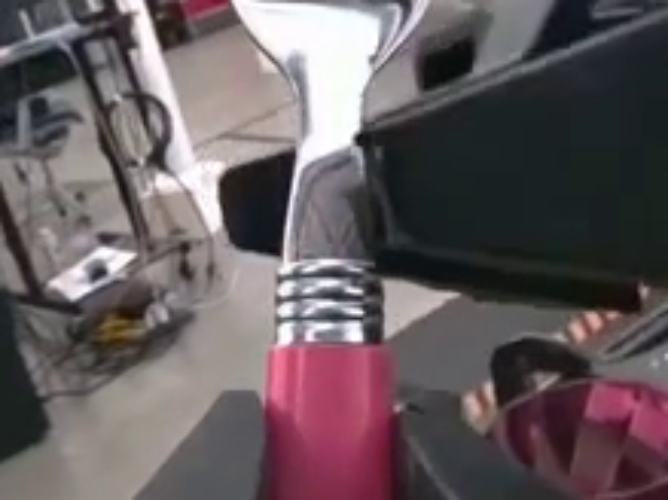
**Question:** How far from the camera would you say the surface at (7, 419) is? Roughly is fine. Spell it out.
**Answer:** Two hundred sixty-seven centimetres.

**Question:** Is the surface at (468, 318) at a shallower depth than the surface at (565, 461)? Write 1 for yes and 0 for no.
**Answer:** 0

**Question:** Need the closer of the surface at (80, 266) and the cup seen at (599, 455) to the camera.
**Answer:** The cup seen at (599, 455).

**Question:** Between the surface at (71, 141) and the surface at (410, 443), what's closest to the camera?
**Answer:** The surface at (410, 443).

